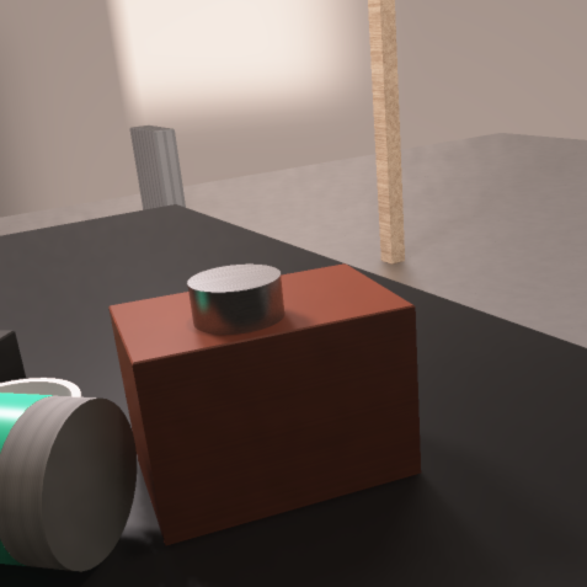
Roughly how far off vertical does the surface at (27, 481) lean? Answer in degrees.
31°.
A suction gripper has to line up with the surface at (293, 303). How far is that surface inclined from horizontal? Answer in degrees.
0°.
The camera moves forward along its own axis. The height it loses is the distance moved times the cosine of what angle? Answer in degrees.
72°.
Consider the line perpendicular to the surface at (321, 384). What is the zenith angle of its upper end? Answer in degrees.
90°.
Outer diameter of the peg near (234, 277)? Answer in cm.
2.9cm.
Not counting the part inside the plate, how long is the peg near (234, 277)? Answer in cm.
1.4cm.
